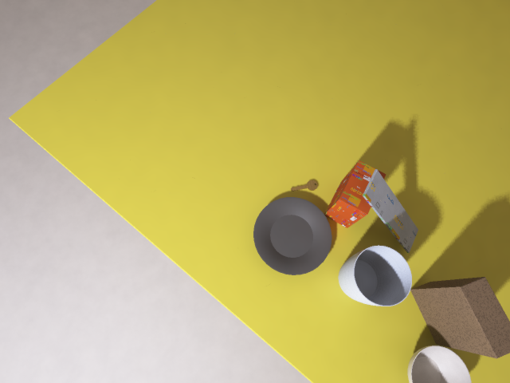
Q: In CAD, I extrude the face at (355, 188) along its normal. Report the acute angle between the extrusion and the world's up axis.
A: 0°.
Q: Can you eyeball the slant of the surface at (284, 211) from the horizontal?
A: 25°.
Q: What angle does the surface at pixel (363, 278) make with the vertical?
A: 90°.
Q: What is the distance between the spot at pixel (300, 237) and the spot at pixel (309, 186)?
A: 10.6 cm.
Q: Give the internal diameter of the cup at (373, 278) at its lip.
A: 8.7 cm.
